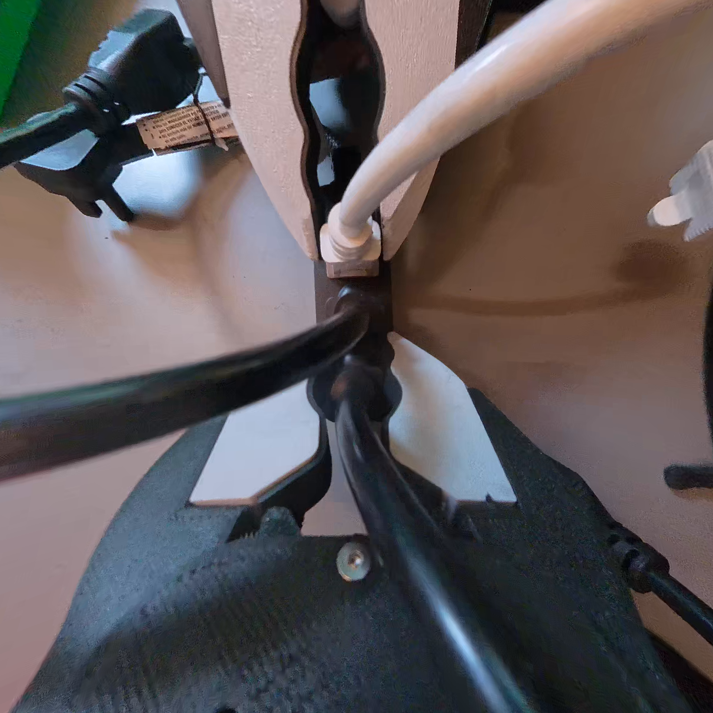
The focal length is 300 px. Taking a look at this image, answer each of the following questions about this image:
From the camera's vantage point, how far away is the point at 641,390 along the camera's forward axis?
6.69 inches

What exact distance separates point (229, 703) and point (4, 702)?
0.291 metres

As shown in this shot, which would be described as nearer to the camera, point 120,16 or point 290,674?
point 290,674

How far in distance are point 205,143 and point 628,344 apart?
0.838 feet

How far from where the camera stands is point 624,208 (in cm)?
16.8

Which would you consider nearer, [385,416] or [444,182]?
[385,416]

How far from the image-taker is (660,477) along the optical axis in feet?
0.559

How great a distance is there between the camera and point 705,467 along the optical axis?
0.556ft

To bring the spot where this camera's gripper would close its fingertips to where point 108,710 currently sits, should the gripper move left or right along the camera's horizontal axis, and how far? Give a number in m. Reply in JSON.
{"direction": "left", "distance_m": 0.030}

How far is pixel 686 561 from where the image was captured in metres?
0.171

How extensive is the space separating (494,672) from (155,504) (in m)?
0.065

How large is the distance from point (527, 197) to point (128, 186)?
0.228 meters

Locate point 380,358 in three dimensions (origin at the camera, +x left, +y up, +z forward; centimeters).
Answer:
(-0.9, -0.1, 10.9)

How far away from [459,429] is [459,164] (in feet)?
0.523

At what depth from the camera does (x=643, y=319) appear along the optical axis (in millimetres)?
169

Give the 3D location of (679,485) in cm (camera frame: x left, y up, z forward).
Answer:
(-18.2, -7.3, 16.9)

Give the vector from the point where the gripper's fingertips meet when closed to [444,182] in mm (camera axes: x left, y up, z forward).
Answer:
(-50, 90, 25)

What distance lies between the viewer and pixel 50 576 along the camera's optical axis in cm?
17.7

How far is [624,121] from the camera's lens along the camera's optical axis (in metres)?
0.167

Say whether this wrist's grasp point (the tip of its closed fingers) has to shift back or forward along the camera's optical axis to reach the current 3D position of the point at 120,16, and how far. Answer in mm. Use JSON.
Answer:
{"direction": "forward", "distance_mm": 26}

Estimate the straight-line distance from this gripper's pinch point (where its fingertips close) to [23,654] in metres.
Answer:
0.273

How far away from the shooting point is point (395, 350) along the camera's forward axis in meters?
0.113

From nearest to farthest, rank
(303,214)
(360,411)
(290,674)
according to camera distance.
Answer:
(290,674)
(360,411)
(303,214)

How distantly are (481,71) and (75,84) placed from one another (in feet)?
0.543

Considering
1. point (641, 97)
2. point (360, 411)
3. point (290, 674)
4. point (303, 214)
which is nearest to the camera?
point (290, 674)

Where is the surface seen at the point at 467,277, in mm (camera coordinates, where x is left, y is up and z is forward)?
(-63, 45, 171)
